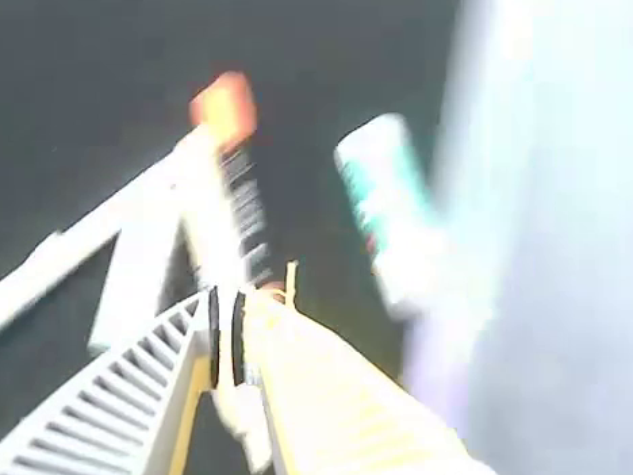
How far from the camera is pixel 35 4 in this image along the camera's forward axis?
13.13 inches

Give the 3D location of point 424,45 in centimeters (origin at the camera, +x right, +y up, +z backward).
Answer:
(5.4, 9.6, -30.5)

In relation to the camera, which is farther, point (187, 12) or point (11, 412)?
point (187, 12)

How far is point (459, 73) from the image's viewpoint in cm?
29.1

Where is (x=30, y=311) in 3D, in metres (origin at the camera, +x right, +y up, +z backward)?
(-0.103, -0.027, -0.217)

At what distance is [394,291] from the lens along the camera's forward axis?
0.220 meters

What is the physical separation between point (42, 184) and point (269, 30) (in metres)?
0.139

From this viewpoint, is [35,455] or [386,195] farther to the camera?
[386,195]

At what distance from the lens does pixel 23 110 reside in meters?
0.281

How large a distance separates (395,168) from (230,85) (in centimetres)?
9.5

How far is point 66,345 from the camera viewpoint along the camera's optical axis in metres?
0.210

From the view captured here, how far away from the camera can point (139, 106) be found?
0.279 metres

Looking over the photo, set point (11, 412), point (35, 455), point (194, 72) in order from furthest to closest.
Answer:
point (194, 72) > point (11, 412) > point (35, 455)

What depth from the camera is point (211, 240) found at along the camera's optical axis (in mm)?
221

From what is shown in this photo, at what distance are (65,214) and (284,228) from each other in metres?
0.089

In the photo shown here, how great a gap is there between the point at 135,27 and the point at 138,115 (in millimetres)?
71

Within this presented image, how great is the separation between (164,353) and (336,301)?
117 mm

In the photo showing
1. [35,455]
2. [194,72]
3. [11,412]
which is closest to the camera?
[35,455]

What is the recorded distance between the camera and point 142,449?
86 millimetres

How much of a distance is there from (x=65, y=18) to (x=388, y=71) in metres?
0.180

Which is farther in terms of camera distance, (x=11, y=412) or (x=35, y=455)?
(x=11, y=412)

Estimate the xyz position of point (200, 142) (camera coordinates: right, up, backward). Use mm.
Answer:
(-48, 39, -252)

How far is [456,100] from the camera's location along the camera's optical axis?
0.916 feet
